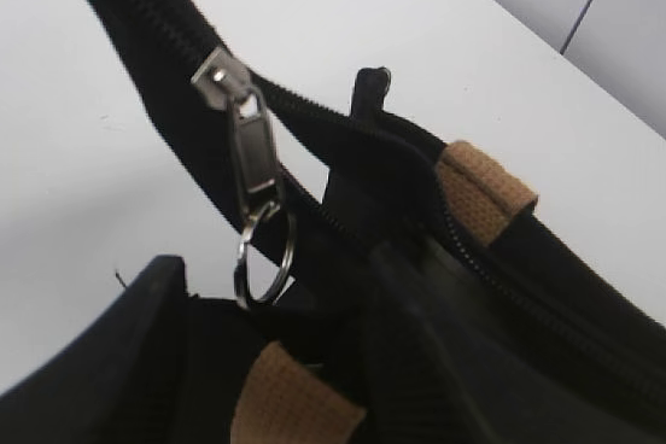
Q1. Where along the depth axis is the zipper @ [252, 151], counting from the camera? Answer in cm.
A1. roughly 12.0 cm

Q2. by how far is the zipper @ [252, 151] above or below the gripper axis in the wrist cam image
Answer in cm.
A2. up 2.9 cm

Q3. Estimate the left/right move needed to align the gripper with the zipper @ [252, 151]. Answer in cm.
A3. left 0.5 cm

